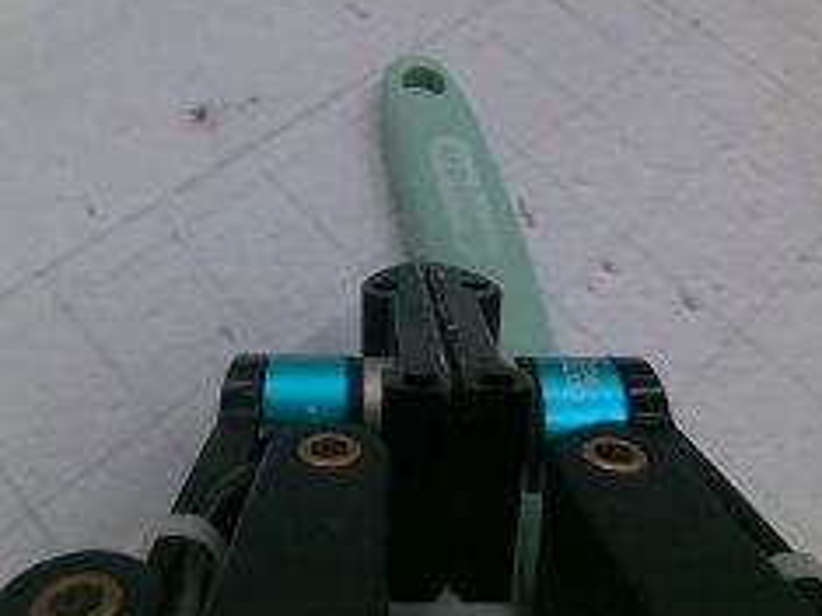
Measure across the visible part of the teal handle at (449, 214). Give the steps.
Actual size: about 1.8 cm
Opposite edges: (404, 231), (506, 195)
Size in the image = sqrt((506 - 404)^2 + (231 - 195)^2) = 108 px
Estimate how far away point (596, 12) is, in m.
0.163
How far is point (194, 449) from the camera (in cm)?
10.4
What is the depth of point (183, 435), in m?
0.105
